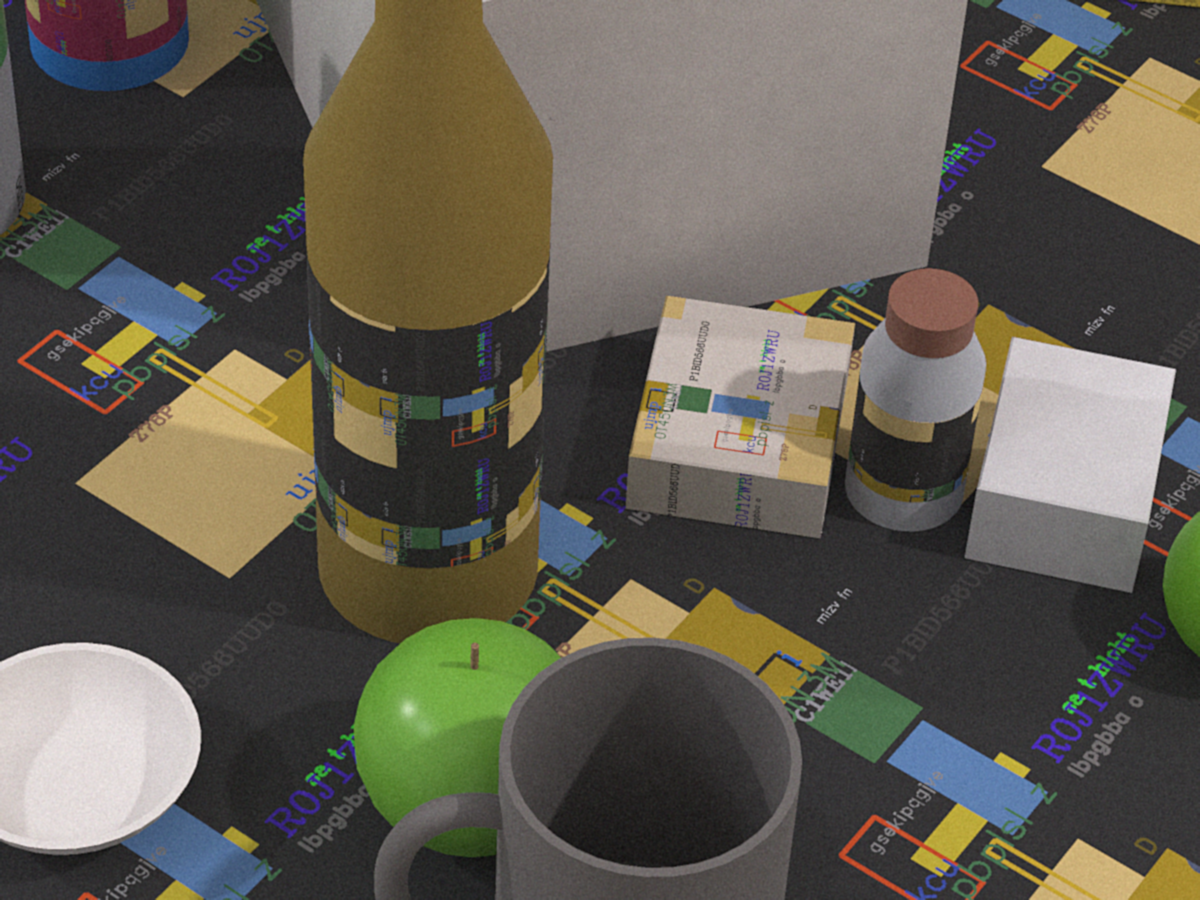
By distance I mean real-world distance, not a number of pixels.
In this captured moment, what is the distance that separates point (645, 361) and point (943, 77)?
150 millimetres

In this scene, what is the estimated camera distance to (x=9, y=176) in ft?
4.01

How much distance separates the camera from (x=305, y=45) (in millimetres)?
1268

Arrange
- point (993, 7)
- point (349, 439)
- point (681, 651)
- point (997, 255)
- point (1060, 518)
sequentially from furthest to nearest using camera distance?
point (993, 7)
point (997, 255)
point (1060, 518)
point (349, 439)
point (681, 651)

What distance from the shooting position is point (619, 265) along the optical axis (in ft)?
3.91

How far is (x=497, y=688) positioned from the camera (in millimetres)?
1012

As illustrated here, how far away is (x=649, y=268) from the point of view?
3.929ft

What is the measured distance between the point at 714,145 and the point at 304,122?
0.668 ft

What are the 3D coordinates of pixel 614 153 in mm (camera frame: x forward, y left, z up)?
(1150, -5, 104)

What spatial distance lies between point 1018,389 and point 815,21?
147mm

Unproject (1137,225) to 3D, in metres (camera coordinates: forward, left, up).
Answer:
(1.270, -0.207, 0.087)

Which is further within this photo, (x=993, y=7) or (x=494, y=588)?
(x=993, y=7)

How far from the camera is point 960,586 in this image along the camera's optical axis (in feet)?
3.74

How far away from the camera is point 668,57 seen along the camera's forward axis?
3.695 feet

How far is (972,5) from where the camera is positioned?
1359 millimetres

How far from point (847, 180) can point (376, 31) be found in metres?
0.29

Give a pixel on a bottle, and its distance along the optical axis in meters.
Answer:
(917, 404), 1.110 meters
